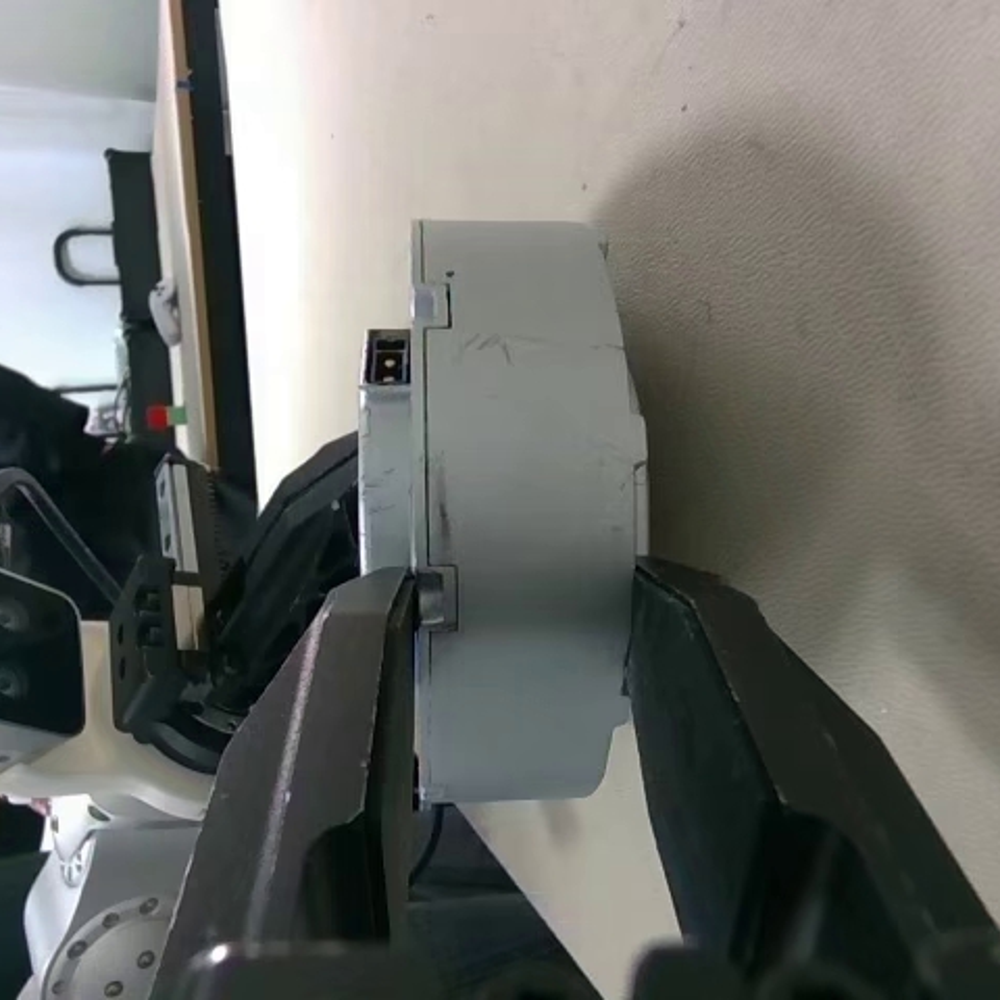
How wide should I open the fingers to get around the motor housing? Reply in plain English.
Answer: Just about 0.034 metres.
Please report the distance between the lens and the motor housing. Reply in plain English.
Answer: Its depth is about 0.095 metres.
what length is the motor housing
Reply in plain English.
Answer: Around 0.080 metres, longest side.
